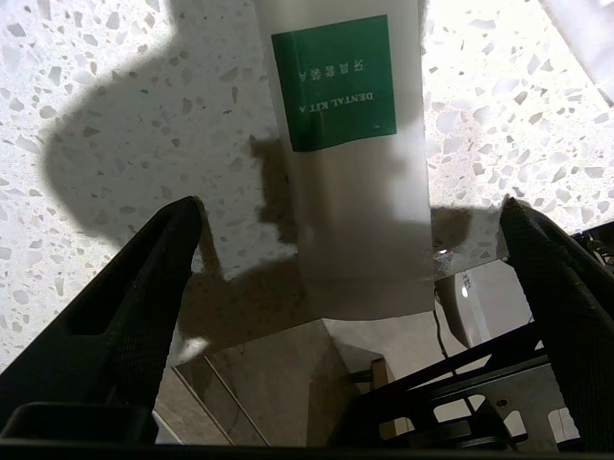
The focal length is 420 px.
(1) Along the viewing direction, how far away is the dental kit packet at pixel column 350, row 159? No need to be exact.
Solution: 11 centimeters
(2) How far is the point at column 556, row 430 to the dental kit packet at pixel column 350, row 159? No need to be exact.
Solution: 26 centimeters
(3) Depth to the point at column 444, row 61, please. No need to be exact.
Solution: 11 centimeters
